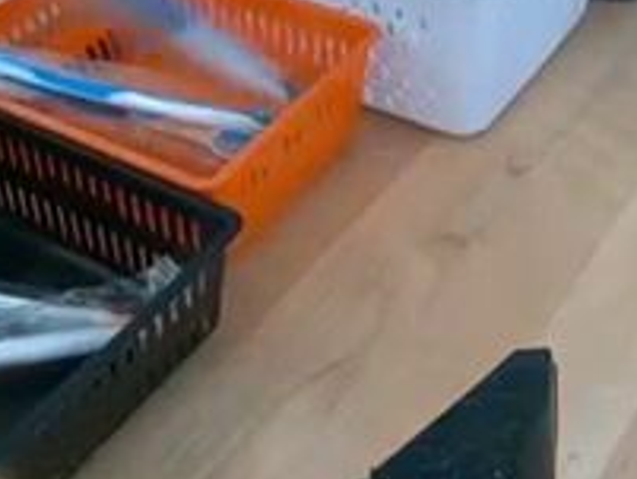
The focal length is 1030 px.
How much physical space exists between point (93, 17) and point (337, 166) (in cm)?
13.6

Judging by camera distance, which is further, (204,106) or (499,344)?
(204,106)

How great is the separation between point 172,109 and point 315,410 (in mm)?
140

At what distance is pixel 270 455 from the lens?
1.185ft

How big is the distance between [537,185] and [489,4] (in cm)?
8.2

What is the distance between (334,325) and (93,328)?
0.083 metres

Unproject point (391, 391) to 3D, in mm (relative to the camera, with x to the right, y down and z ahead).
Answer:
(27, 54, 373)

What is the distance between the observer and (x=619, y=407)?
1.156 ft

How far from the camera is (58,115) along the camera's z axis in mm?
428

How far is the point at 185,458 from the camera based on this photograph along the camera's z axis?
0.365 meters

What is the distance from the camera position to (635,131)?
0.452 m

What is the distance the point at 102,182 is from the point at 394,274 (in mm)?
111

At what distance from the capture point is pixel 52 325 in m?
0.371

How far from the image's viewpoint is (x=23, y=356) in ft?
1.163

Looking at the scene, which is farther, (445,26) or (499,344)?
(445,26)

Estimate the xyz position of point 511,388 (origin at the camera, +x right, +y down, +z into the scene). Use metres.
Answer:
(0.018, 0.014, 0.094)

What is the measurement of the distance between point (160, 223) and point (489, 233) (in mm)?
127

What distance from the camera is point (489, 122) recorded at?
45.8 cm

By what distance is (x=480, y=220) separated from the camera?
42.5 centimetres

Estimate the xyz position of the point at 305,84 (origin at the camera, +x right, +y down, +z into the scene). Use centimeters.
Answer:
(-0.4, -6.9, 46.9)
